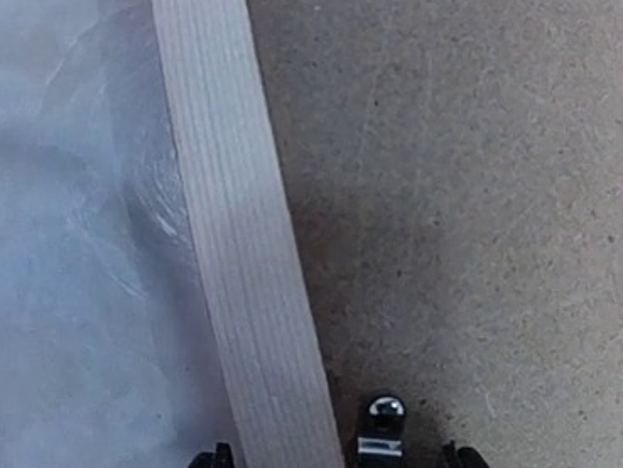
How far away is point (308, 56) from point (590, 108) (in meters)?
0.059

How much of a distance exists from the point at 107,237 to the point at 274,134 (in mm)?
37

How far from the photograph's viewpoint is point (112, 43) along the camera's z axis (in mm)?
107

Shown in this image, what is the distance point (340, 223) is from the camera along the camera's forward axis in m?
0.109

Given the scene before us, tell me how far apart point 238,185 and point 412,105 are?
36mm

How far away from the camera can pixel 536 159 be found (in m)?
0.111

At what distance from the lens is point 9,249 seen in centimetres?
10.6

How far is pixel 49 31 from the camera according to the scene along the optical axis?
106 millimetres

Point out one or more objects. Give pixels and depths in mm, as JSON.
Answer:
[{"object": "small metal clip", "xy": [379, 438], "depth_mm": 106}]

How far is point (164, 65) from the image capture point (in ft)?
0.335

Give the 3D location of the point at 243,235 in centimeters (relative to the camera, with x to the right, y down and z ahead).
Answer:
(-1.2, 0.0, 10.2)

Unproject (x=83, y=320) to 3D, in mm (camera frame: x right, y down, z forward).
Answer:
(-43, 17, 107)

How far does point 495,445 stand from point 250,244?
63mm

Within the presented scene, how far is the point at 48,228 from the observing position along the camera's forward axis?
0.107 meters

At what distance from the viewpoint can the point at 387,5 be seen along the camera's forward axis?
0.109 m
